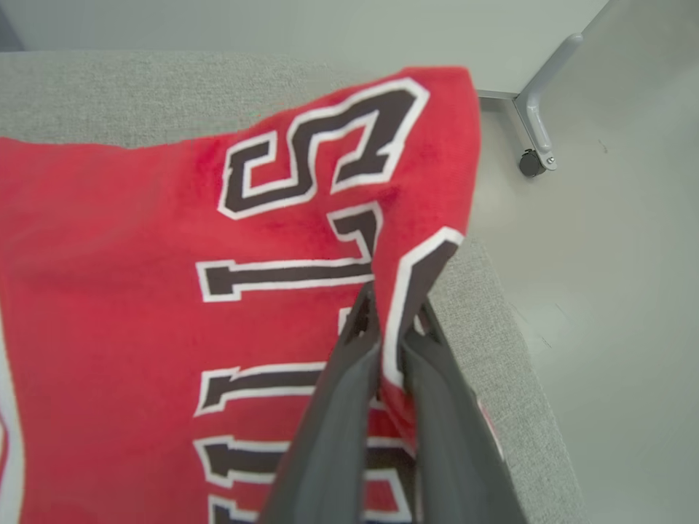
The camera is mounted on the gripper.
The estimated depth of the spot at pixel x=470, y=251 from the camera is 0.235 meters.
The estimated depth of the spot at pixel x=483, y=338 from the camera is 0.215 meters.
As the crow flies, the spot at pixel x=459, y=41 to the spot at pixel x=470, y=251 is 0.617 meters.
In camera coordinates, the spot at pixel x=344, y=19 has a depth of 0.586 meters.
